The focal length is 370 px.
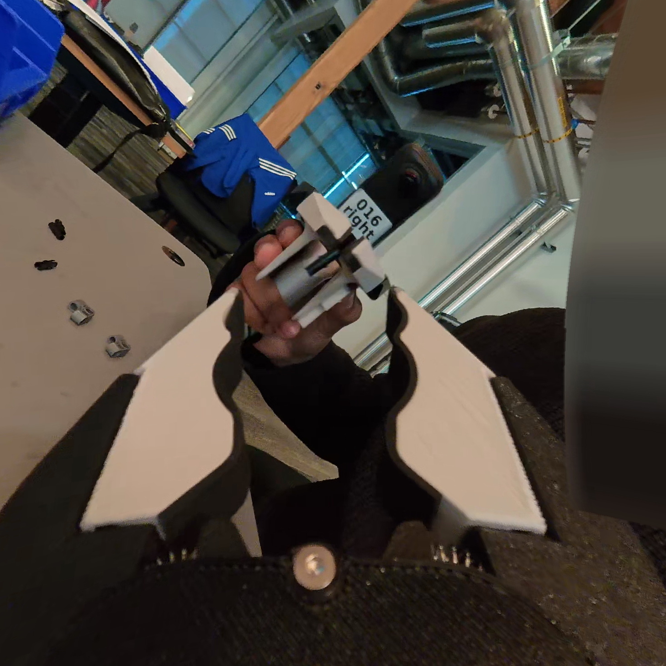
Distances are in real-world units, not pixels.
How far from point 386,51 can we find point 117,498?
4.338 metres

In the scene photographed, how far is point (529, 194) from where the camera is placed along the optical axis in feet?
10.232

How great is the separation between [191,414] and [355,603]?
0.050 meters

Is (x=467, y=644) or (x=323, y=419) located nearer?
(x=467, y=644)

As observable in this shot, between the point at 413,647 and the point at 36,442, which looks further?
the point at 36,442

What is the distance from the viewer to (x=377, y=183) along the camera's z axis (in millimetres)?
285

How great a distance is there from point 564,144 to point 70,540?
124.65 inches

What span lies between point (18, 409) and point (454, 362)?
0.188m

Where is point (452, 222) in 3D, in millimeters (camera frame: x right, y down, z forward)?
(996, -924, 3119)

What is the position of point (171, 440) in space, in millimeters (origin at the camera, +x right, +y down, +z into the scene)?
(-33, 22, 74)

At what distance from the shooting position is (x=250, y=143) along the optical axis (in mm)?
2152

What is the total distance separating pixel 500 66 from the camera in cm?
237.8

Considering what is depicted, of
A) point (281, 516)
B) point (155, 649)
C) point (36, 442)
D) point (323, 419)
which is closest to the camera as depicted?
point (155, 649)

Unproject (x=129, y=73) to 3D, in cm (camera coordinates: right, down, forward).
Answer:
(-69.8, -88.5, 123.6)

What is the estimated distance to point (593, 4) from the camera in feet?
7.553

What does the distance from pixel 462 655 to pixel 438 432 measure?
0.039 metres

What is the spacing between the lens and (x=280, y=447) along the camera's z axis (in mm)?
1952

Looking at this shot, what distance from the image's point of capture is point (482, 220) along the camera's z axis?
3.173m

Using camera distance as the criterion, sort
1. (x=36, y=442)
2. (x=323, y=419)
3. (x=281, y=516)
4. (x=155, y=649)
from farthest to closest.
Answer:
(x=323, y=419), (x=281, y=516), (x=36, y=442), (x=155, y=649)

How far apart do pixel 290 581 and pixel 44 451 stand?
6.42 inches

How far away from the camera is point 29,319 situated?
20.3 cm

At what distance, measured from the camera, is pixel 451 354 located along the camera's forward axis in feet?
0.335
